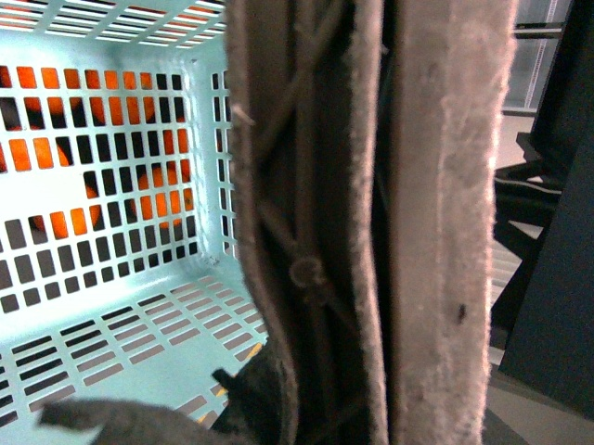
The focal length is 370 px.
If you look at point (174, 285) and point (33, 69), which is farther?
point (174, 285)

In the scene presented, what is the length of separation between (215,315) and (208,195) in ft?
0.373

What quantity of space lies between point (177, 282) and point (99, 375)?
0.113 meters

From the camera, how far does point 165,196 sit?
332 mm

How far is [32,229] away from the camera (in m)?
0.267

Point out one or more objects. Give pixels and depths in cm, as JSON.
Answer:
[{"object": "slotted basket floor", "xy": [112, 344], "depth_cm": 27.3}]

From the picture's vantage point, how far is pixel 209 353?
0.263 m

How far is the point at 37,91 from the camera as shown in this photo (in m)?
0.248

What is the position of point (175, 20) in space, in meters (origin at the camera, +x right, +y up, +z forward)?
(-0.077, 0.133, 0.236)

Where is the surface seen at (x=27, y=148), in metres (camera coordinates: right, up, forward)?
(-0.185, 0.054, 0.252)

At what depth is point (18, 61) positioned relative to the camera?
0.236 metres

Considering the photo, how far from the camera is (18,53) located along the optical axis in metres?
0.234

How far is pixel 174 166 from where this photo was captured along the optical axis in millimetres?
330

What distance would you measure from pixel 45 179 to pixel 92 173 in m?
0.032

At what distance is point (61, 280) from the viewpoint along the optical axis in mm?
289

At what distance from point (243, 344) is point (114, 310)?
0.398 feet
